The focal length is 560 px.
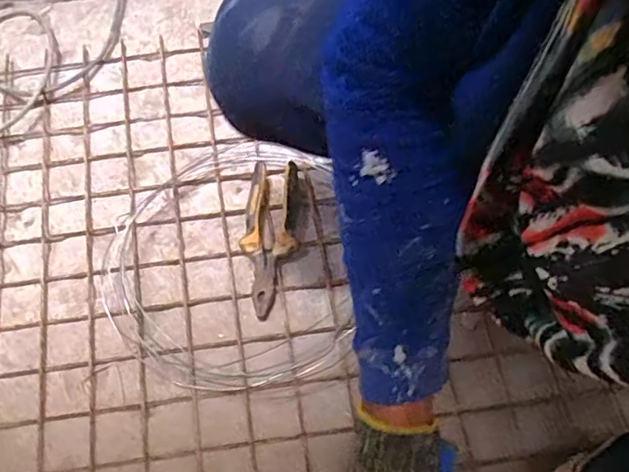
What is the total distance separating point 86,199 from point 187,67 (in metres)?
0.250

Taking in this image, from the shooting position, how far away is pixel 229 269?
652 millimetres

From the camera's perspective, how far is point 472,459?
56.9 centimetres

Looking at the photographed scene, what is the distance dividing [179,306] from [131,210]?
139mm

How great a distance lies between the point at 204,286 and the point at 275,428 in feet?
0.597

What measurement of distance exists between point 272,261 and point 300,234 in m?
0.063

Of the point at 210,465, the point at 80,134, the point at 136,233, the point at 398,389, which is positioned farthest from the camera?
the point at 80,134

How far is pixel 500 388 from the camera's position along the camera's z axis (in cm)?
60.8

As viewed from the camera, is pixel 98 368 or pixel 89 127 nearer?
pixel 98 368

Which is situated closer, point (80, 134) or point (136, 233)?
point (136, 233)

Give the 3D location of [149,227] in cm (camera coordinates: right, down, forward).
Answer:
(-20.3, -0.9, 67.1)

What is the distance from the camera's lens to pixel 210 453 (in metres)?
0.553

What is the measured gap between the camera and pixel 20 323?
0.608 m

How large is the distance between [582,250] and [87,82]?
0.700m

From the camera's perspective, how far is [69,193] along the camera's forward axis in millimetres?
696

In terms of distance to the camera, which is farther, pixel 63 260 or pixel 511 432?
pixel 63 260

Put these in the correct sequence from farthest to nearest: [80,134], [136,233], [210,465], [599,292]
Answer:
[80,134] → [136,233] → [210,465] → [599,292]

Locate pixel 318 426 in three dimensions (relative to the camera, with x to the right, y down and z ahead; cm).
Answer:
(0.4, 20.2, 57.4)

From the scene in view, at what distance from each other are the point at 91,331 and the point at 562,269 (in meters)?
0.502

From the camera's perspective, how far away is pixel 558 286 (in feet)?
0.970

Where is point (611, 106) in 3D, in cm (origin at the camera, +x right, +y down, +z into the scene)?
(10.6, -4.5, 21.3)

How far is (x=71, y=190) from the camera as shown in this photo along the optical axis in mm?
698

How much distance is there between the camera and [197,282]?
642 millimetres
